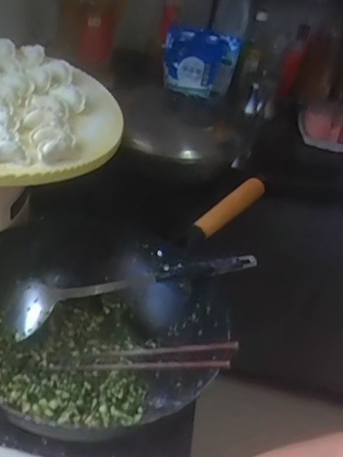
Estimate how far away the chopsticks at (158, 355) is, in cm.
58.0
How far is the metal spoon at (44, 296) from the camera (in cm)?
65.2
